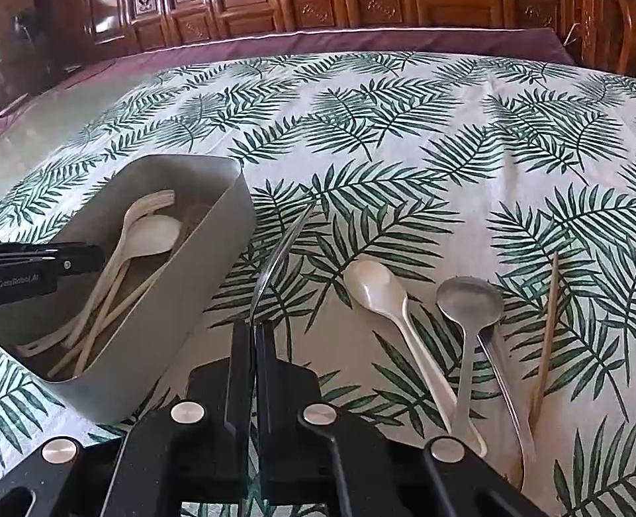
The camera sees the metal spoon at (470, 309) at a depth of 23.7 centimetres.
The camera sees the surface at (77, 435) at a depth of 20.1 centimetres.
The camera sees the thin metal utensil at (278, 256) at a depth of 28.6 centimetres.
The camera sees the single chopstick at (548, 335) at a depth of 21.0 centimetres.
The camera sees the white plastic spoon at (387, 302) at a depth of 23.3 centimetres.
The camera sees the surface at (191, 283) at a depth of 24.6 centimetres.
